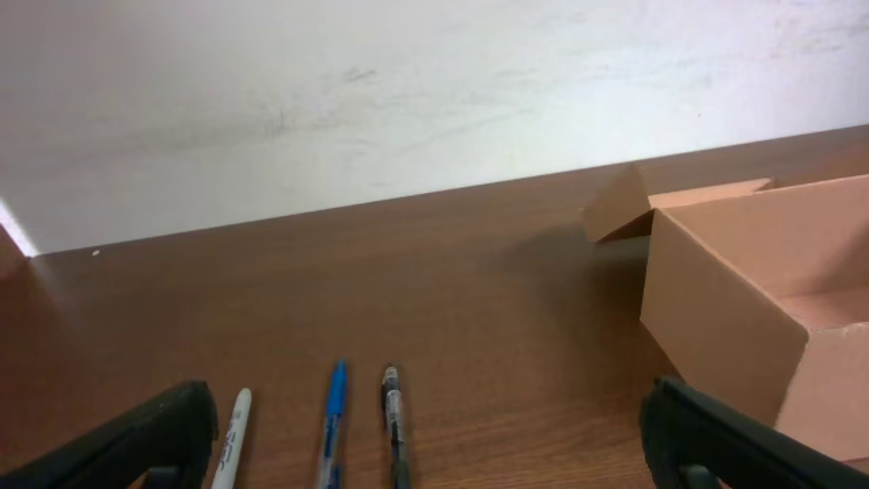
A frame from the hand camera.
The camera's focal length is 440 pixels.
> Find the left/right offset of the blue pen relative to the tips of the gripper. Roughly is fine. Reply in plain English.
Should be 6 centimetres left.
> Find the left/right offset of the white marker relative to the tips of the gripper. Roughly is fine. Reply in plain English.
Should be 13 centimetres left.
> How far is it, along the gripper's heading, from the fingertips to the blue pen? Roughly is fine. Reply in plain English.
11 centimetres ahead.
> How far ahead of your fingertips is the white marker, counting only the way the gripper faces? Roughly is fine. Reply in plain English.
Close to 12 centimetres.
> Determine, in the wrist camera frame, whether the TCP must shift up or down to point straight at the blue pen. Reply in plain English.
Should be down.
